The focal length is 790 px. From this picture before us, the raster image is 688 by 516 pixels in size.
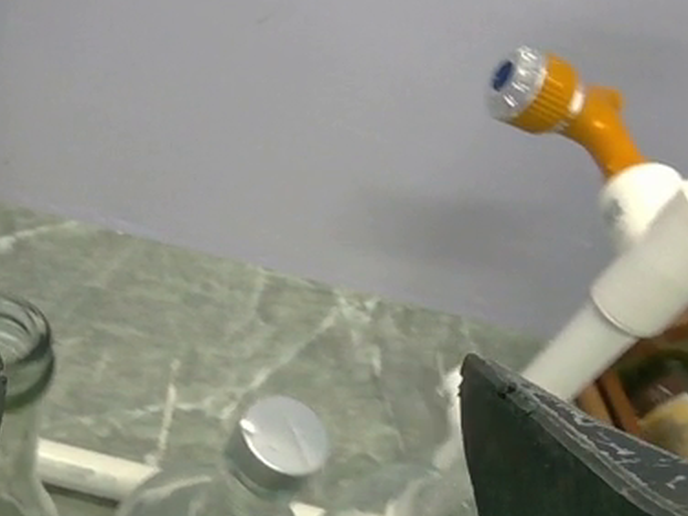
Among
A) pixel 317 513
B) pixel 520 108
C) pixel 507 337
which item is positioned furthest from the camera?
pixel 507 337

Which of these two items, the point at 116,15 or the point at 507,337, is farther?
the point at 507,337

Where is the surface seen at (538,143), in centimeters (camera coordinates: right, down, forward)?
(14.6, -8.6, 62.0)

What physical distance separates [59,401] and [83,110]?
214 mm

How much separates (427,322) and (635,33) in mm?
284

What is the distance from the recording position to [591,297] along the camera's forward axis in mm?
362

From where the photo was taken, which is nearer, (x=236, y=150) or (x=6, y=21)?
(x=6, y=21)

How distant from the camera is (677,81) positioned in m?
0.587

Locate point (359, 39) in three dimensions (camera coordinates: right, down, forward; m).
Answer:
(0.009, -0.150, 0.551)

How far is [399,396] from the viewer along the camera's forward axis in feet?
2.087

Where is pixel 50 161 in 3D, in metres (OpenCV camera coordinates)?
(-0.229, -0.075, 0.597)

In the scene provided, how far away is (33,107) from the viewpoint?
1.856 ft

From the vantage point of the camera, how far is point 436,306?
2.391 feet

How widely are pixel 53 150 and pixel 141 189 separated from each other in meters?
0.074

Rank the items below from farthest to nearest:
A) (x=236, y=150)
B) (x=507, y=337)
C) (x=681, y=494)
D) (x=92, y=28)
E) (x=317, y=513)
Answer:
1. (x=507, y=337)
2. (x=236, y=150)
3. (x=92, y=28)
4. (x=317, y=513)
5. (x=681, y=494)

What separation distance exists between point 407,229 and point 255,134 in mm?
155

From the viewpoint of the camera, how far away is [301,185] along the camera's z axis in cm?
63.0

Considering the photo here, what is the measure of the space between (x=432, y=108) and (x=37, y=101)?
0.953ft

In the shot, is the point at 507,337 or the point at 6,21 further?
the point at 507,337

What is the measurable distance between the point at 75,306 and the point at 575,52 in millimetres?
400

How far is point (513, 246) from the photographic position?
0.687 metres

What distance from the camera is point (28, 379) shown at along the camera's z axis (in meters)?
0.194

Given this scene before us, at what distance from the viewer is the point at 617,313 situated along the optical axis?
1.154 ft
